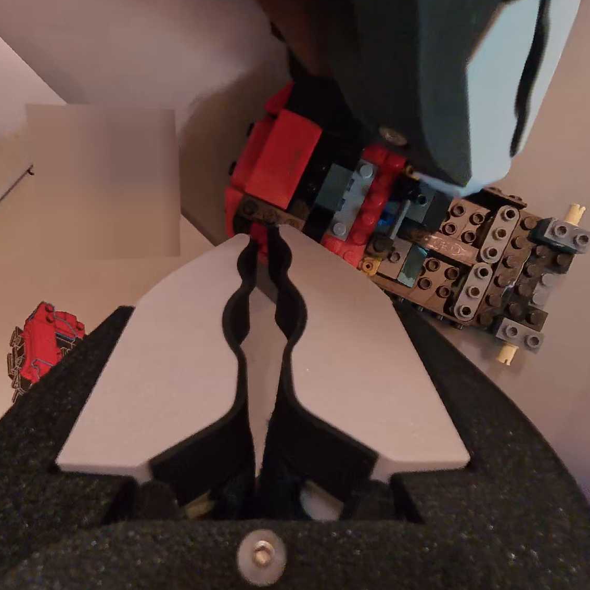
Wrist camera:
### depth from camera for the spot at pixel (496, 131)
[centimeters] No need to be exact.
10 cm.

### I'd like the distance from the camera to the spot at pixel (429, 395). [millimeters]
77 mm.

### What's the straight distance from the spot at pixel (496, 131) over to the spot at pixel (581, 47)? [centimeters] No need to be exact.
12 cm.

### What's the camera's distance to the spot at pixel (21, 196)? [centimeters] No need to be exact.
17 cm.

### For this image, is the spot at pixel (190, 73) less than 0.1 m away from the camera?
No.

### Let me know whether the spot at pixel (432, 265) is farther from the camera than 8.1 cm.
Yes.

